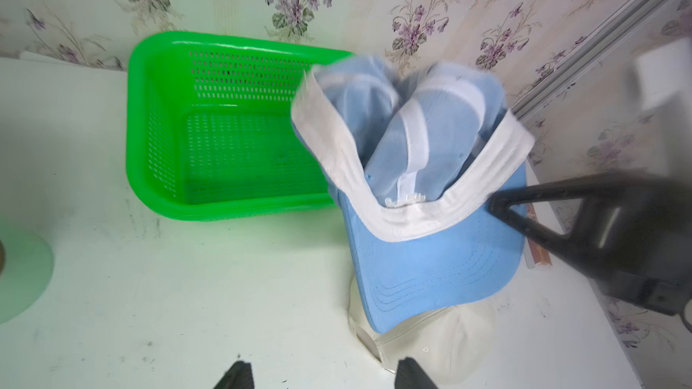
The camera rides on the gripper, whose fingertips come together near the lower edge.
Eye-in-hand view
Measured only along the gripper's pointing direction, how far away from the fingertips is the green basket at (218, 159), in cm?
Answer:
Something like 34.7 cm.
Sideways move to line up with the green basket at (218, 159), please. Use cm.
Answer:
Estimate: 16.9 cm left.
